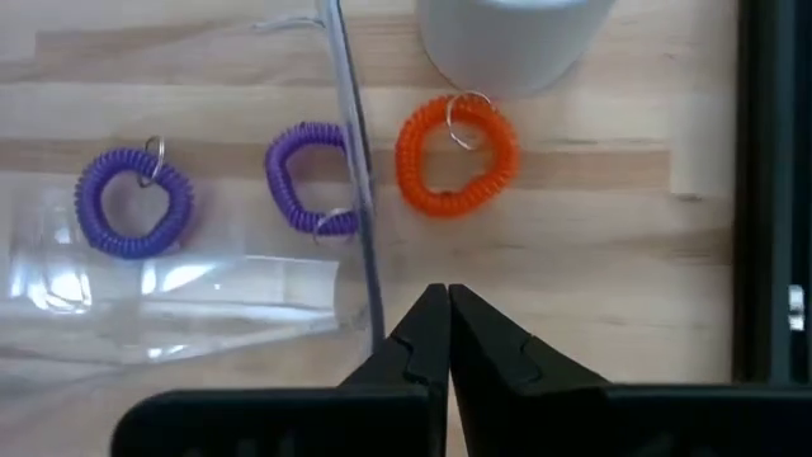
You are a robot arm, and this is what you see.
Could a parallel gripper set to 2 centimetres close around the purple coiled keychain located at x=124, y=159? no
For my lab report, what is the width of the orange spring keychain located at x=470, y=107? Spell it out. five centimetres
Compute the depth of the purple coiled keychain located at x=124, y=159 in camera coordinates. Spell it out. nineteen centimetres
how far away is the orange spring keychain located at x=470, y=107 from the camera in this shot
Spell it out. eighteen centimetres
